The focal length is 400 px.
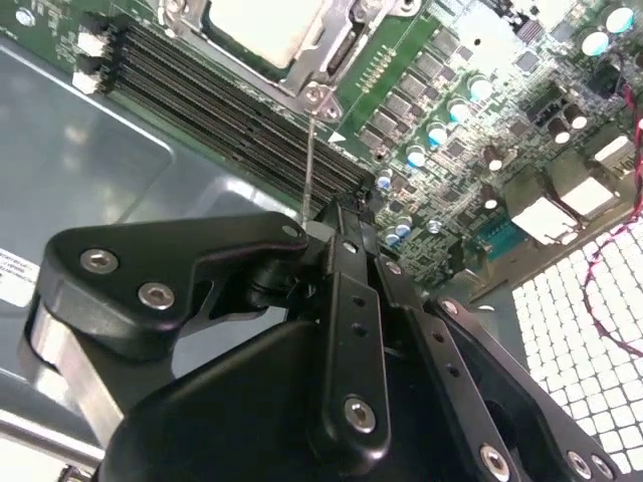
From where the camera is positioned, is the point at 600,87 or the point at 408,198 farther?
the point at 408,198

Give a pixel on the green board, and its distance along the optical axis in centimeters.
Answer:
(482, 111), 17.8 centimeters

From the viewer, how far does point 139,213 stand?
18.0cm

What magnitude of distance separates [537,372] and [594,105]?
114 mm

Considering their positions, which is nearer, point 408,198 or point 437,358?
point 437,358

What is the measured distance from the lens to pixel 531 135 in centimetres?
18.0

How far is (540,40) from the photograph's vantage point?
0.16 meters

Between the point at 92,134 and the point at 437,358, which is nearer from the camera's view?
the point at 437,358

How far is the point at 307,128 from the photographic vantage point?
0.650ft

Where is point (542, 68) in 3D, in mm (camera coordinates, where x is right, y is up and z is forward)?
(91, 70, 162)

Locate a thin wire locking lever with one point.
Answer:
(308, 151)

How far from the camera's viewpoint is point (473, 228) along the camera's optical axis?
8.62 inches

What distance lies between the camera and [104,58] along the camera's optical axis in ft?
0.60

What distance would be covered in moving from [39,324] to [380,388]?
6.2 centimetres

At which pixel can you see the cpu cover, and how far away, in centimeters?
(341, 42), 16.5 centimeters

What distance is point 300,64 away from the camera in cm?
17.3

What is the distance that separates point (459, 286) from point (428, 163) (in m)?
0.07

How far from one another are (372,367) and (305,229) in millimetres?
59

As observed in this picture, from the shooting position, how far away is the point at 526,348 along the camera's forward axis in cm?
16.9

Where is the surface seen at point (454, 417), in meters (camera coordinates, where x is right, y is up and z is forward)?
(0.024, -0.032, 0.070)
